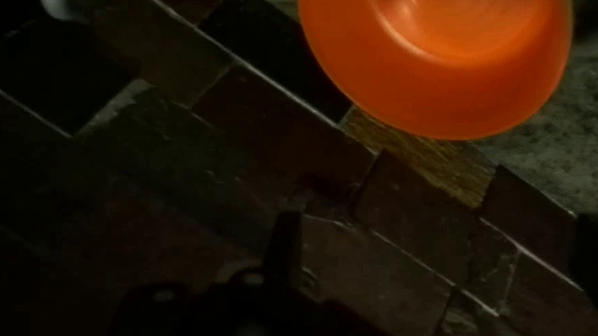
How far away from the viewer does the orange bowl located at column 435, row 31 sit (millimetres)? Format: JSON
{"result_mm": 267}
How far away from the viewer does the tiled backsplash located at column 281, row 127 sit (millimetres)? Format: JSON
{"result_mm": 281}
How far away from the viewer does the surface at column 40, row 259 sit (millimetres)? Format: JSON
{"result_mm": 216}
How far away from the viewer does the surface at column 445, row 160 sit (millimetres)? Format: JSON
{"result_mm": 304}
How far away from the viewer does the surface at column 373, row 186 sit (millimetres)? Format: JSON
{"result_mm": 280}
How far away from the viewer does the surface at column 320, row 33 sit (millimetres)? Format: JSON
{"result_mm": 260}
